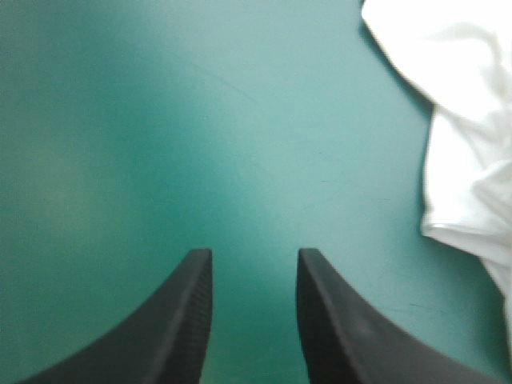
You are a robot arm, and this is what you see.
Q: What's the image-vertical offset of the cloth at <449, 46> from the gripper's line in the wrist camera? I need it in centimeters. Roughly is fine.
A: 5 cm up
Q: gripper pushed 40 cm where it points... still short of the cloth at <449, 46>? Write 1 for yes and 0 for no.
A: 0
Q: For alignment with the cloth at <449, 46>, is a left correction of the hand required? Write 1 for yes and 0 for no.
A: 0
